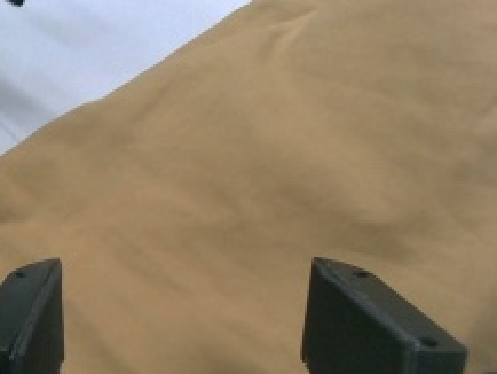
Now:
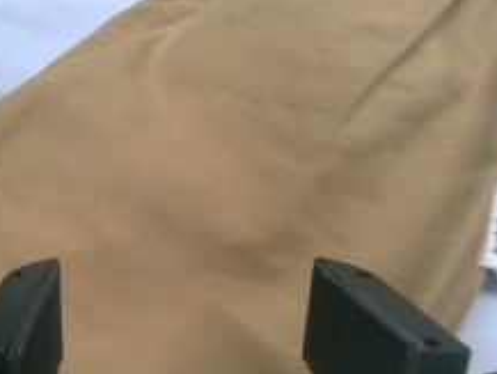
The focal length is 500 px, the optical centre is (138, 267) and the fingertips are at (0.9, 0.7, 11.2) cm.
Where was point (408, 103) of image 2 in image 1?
out of view
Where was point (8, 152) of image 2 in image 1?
[142, 129]
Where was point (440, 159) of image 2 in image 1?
out of view
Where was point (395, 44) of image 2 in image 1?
out of view
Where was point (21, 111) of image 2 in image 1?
[159, 90]
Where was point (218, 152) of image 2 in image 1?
[352, 139]
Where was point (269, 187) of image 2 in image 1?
[403, 172]
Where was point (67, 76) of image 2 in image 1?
[198, 61]
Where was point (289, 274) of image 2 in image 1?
[421, 254]
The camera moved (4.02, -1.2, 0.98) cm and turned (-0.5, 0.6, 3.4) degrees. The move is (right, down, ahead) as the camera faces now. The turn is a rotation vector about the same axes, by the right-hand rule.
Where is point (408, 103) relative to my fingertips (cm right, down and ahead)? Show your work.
In image 1: out of view, so can't triangulate
Depth by eye ≈ 13.6 cm
Right of the camera = (x − centre x) × depth / focal length = (408 − 138) × 13.6 / 500 = 7.3 cm
Down from the camera = (y − centre y) × depth / focal length = (103 − 267) × 13.6 / 500 = -4.5 cm
Offset = (right, down, depth) − fingertips = (7.3, -4.5, 13.6) − (0.9, 0.7, 11.2) = (6.4, -5.2, 2.4) cm
Would the fingertips close on that exact spot? no
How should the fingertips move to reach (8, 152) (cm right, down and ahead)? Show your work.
In image 1: (142, 129)
Lens distortion: small
With the camera's turn undone = (142, 129) rotated by (0.5, -0.6, -3.4) degrees = (128, 124)
Shift in x = 128 − 8 = 120 px
Pixels from centre = 128 − 138 = -10 px
Depth = (focal length × move right − pixels from centre × move ahead) / shift = (500 × 4.02 − (-10) × 0.98) / 120 = (2010 − (-9.8)) / 120 = 2019.8 / 120 = 16.8 cm
Right of the camera = (x − centre x) × depth / focal length = (8 − 138) × 16.8 / 500 = -4.4 cm
Down from the camera = (y − centre y) × depth / focal length = (152 − 267) × 16.8 / 500 = -3.9 cm
Offset = (right, down, depth) − fingertips = (-4.4, -3.9, 16.8) − (0.9, 0.7, 11.2) = (-5.3, -4.6, 5.6) cm
Would the fingertips close on that exact spot? no
